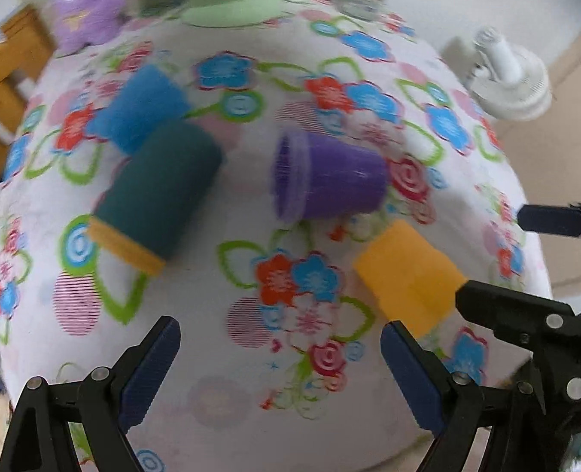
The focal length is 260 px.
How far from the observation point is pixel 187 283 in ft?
0.618

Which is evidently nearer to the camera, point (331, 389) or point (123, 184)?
point (123, 184)

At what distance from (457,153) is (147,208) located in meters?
0.336

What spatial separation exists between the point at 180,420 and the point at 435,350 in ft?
0.740

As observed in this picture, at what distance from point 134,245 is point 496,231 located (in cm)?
36.0

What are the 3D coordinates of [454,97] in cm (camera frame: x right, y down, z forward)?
(25.7, -21.7, 31.3)

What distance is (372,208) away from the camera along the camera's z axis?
19.2 cm

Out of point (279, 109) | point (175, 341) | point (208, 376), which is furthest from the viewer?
point (279, 109)

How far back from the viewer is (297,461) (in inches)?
6.17

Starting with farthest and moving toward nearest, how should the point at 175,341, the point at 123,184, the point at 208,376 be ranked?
the point at 208,376
the point at 123,184
the point at 175,341

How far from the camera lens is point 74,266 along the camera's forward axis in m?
0.175

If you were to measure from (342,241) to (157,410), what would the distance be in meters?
0.207

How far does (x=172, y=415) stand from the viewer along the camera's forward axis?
0.509ft

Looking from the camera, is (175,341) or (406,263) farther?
(406,263)

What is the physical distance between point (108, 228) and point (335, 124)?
22.5 centimetres

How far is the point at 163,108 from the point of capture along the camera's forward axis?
0.591 feet

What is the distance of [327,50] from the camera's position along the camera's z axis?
294 millimetres

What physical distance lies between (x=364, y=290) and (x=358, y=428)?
0.393ft

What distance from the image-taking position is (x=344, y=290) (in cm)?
20.4

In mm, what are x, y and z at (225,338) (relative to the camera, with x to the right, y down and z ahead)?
(-48, 76, 181)

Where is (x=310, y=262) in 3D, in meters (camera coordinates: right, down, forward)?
(0.016, 0.021, 0.206)

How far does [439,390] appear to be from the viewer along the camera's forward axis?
2.51 inches

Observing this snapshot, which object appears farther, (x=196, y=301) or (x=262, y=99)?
(x=262, y=99)
